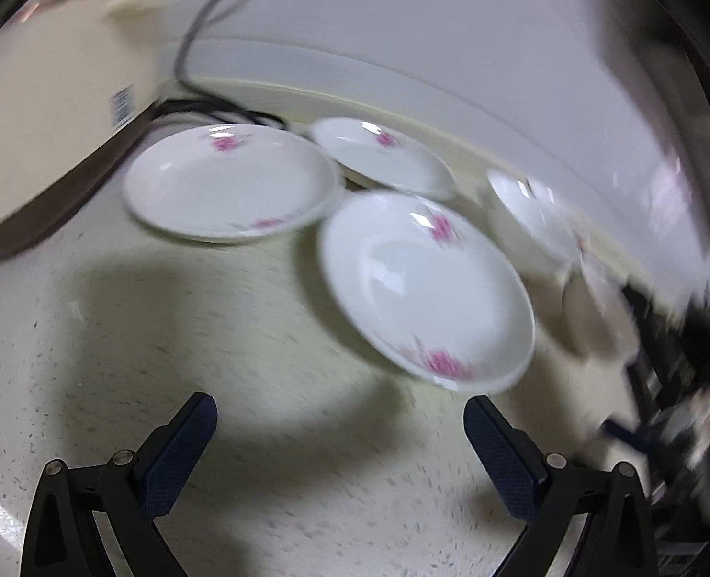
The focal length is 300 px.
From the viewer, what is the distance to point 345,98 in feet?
0.977

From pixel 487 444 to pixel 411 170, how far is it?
29.9cm

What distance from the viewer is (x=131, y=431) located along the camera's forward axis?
8.6 centimetres

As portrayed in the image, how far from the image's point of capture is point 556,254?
188 mm

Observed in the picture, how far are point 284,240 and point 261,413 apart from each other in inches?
4.24

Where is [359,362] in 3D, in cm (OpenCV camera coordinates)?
(0.3, 3.7, 14.6)

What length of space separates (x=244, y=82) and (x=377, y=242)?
10.48 inches

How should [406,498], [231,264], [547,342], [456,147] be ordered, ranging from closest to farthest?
[406,498], [231,264], [547,342], [456,147]

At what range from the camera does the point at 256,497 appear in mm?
90

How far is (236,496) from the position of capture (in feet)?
0.288

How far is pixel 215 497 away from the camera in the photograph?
8.4 cm

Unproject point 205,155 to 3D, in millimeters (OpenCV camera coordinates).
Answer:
(-124, -115, 208)

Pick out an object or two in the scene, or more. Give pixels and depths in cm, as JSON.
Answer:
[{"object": "counter", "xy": [250, 325], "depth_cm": 13.8}]

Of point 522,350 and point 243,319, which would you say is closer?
point 243,319

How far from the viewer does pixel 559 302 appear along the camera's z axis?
266 millimetres

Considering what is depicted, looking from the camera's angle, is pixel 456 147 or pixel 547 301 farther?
pixel 456 147

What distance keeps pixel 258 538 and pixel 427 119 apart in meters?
0.413

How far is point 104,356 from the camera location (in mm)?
98
